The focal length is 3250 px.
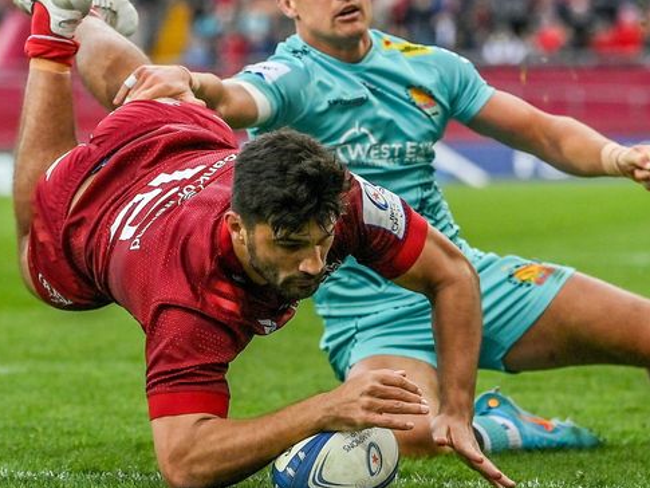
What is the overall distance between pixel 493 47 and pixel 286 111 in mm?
41575

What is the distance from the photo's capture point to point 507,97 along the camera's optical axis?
13.1 meters

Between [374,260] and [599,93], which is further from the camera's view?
[599,93]

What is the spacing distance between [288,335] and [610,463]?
8.50 meters

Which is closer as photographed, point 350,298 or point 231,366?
point 350,298

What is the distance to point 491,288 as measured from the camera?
12.5m

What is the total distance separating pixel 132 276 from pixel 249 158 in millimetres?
933

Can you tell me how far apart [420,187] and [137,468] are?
2.03 m

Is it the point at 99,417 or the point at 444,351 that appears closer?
the point at 444,351

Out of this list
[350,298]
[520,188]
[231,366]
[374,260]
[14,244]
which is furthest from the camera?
[520,188]

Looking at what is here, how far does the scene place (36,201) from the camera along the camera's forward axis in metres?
11.9

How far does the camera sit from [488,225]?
34.3 m

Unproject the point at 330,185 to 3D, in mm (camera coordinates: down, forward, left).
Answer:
(-163, 9086, -15)

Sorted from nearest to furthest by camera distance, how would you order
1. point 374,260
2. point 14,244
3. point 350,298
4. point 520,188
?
1. point 374,260
2. point 350,298
3. point 14,244
4. point 520,188

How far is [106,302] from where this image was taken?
37.0 ft

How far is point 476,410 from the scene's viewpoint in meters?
13.0

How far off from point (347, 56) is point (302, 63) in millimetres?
323

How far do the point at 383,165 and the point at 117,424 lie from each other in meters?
1.79

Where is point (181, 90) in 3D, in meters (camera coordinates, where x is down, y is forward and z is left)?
(-0.54, 11.34, 0.50)

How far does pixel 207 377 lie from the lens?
31.2 feet

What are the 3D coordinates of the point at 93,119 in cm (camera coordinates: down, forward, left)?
(-190, 4988, 356)

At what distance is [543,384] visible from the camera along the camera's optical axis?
53.6 feet

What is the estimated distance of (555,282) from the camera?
12.5m
